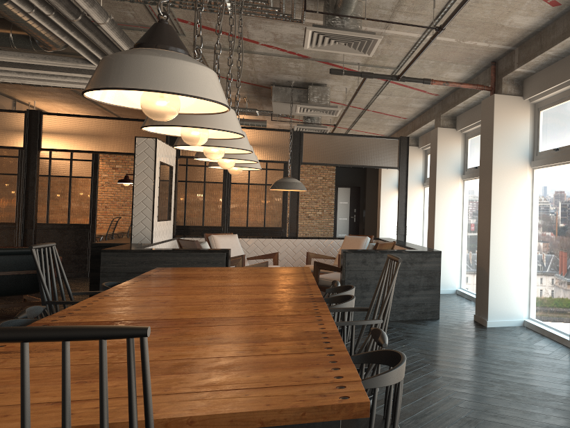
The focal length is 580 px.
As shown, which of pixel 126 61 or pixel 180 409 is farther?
pixel 126 61

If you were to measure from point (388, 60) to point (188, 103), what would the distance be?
5.32 metres

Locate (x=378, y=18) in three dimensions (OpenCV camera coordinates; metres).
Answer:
(0.83, -1.84, 5.46)

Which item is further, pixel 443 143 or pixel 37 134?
pixel 37 134

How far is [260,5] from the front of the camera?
16.1ft

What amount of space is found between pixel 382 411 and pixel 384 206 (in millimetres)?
11120

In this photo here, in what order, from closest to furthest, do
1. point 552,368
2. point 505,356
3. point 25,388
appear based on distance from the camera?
point 25,388
point 552,368
point 505,356

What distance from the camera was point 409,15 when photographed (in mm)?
5266

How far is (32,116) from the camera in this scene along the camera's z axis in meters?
11.0

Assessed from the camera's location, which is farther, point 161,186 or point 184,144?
point 161,186

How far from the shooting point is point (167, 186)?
348 inches

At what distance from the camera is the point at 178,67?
5.61 ft

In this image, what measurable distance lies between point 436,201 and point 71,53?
509cm

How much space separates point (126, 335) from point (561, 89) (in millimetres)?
5354

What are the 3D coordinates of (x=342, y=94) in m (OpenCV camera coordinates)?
(0.86, -1.86, 9.26)

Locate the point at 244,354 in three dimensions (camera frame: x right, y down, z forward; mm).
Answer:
(-119, 458, 2061)

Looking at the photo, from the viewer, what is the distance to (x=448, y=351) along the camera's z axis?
5.18 metres

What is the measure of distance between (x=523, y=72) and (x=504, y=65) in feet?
1.09

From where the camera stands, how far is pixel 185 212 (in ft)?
39.6

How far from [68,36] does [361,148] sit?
590cm

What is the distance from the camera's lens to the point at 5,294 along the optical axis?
7.84m

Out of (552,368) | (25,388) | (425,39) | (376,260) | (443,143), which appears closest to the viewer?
(25,388)

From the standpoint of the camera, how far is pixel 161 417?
149cm
